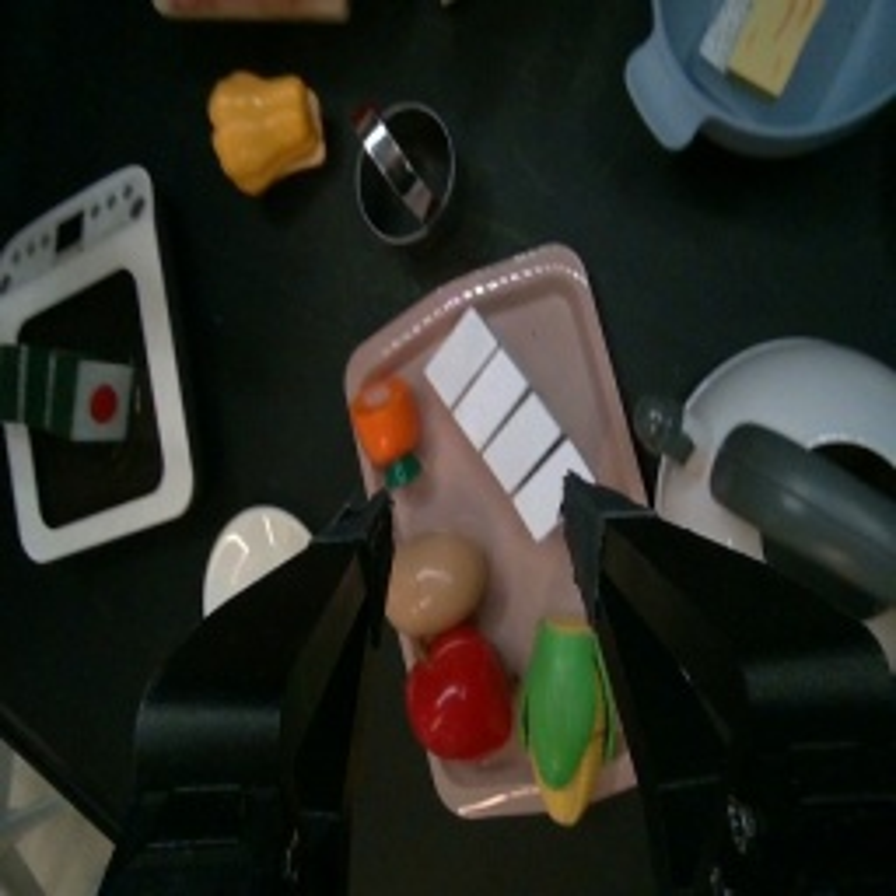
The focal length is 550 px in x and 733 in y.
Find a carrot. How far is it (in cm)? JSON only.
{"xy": [386, 428], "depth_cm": 32.2}
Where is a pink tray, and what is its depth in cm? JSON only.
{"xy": [526, 334], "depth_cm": 32.7}
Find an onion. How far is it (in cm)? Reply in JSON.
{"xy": [439, 586], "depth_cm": 29.8}
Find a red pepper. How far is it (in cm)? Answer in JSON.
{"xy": [463, 694], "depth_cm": 29.3}
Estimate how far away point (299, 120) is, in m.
0.348
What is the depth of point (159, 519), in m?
0.384
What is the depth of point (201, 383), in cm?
40.8
